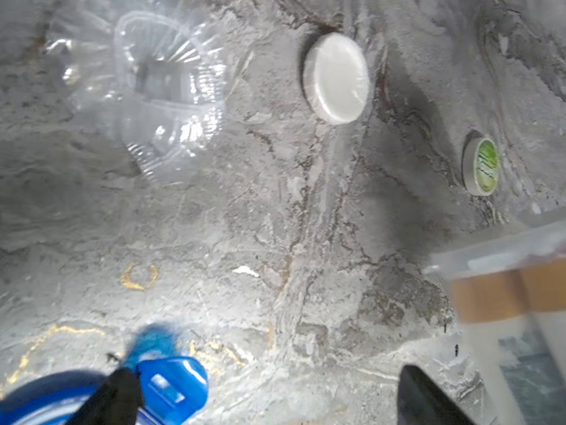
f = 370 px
Q1. The lid seen at (337, 87): left or right of the hand? Return JSON.
A1. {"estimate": "right"}

Q2. quick one: wrist camera frame, up or down for the fingers to point at the lid seen at (337, 87)
Return JSON.
A2. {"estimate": "up"}

Q3. How far does the hand need to go straight ahead to be even with the lid seen at (337, 87), in centimetres? Return JSON.
A3. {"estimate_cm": 13.2}

